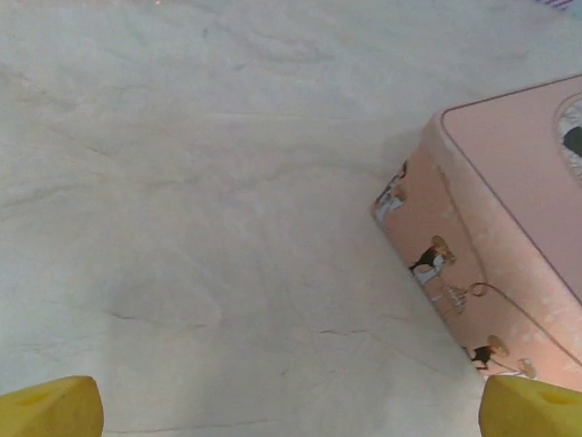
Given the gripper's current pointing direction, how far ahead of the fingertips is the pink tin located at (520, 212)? 5.0 inches
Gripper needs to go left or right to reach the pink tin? Right
